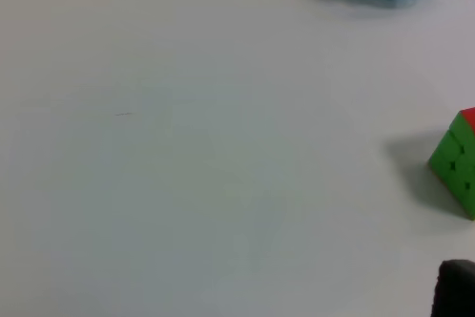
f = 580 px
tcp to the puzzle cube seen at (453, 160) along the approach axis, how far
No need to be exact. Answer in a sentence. The remaining forward travel before the fingers are even with the puzzle cube seen at (453, 160) is 11 inches.
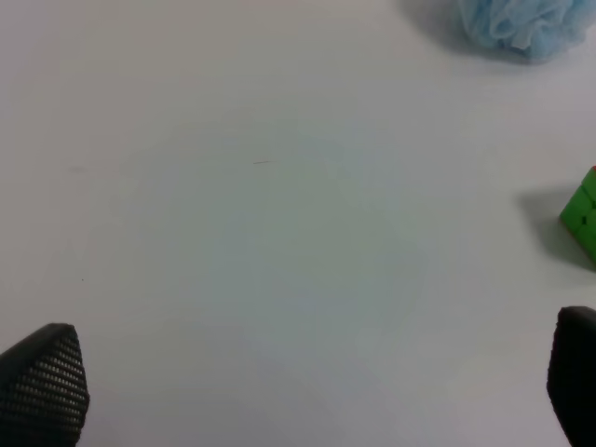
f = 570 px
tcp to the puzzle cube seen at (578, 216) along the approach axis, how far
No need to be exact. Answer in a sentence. The remaining forward travel before the fingers are even with the puzzle cube seen at (578, 216) is 11 inches.
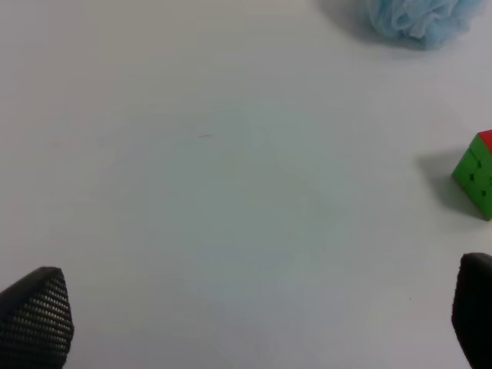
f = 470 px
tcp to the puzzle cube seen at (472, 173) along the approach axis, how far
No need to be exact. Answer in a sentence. The remaining forward travel before the fingers are even with the puzzle cube seen at (472, 173) is 11 inches.
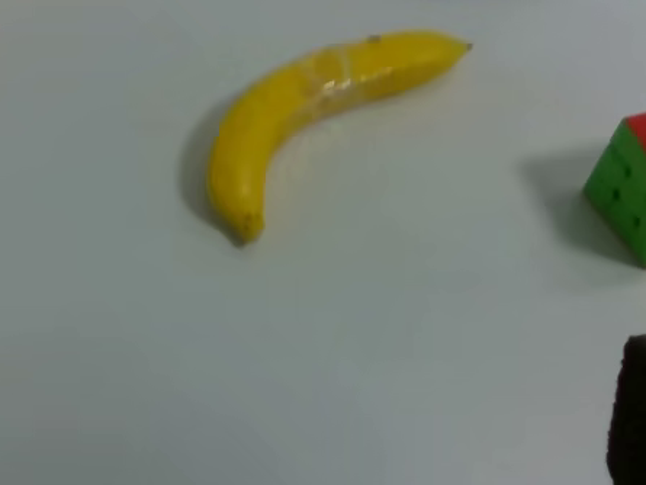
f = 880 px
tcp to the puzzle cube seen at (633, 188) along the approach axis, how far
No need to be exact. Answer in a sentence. The remaining forward travel before the fingers are even with the puzzle cube seen at (633, 188) is 12 inches.
